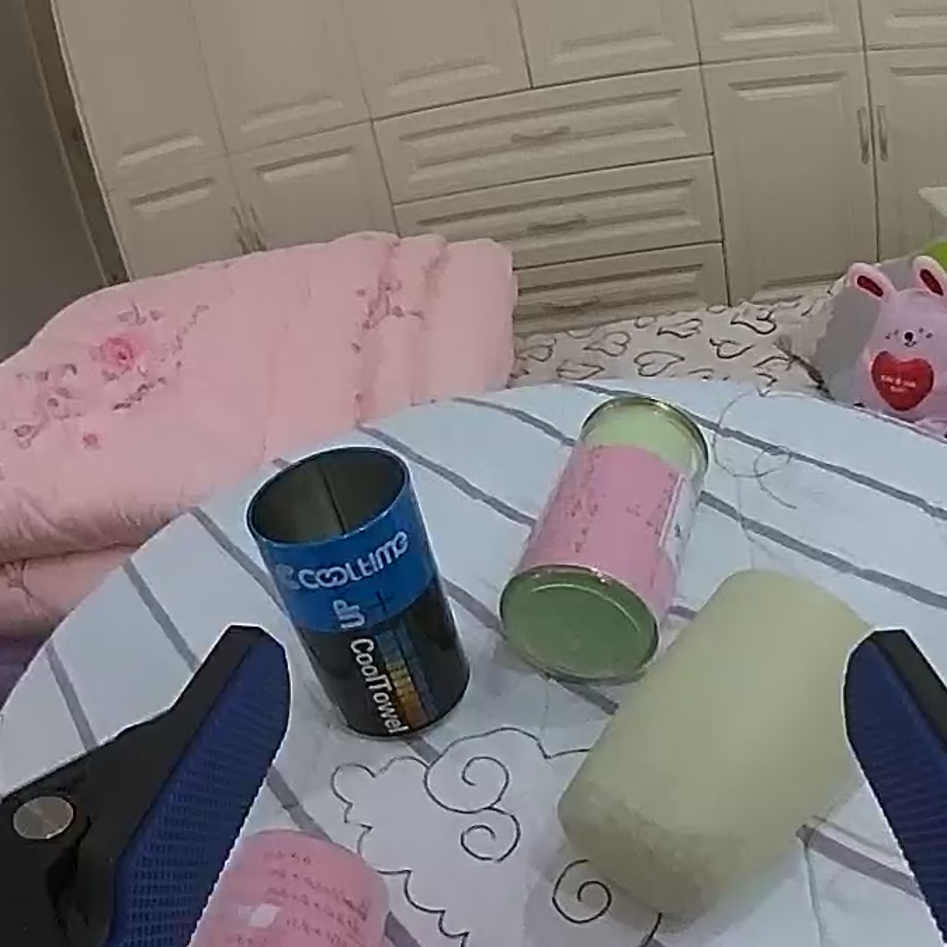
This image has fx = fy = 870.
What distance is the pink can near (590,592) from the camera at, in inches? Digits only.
12.9
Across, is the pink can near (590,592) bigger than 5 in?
no
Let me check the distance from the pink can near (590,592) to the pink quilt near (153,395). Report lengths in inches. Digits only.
38.7
